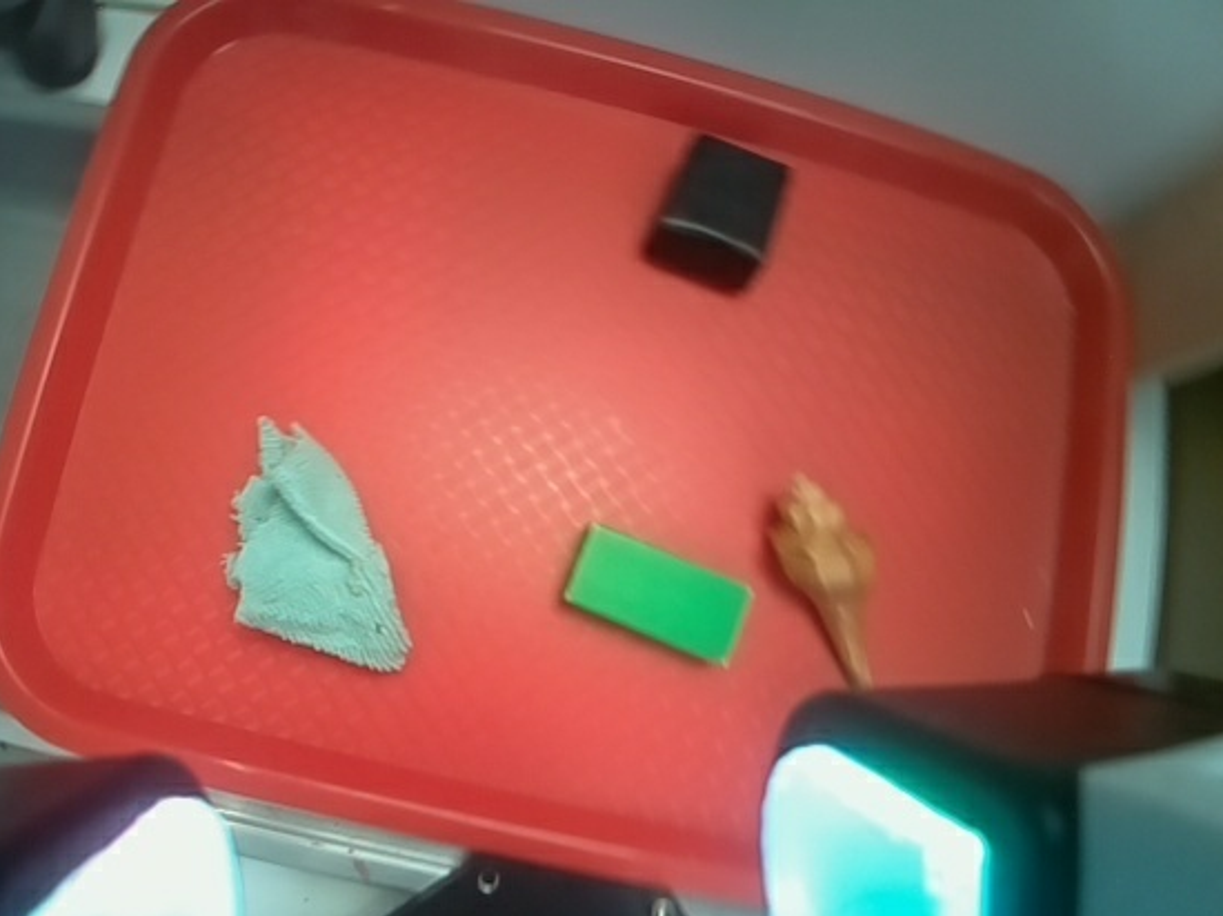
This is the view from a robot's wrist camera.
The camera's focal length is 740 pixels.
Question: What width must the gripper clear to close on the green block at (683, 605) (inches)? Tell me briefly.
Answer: 1.1in wide.

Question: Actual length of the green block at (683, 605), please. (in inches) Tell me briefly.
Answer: I'd say 2.4in.

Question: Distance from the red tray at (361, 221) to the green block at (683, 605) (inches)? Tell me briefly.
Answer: That's roughly 7.2in.

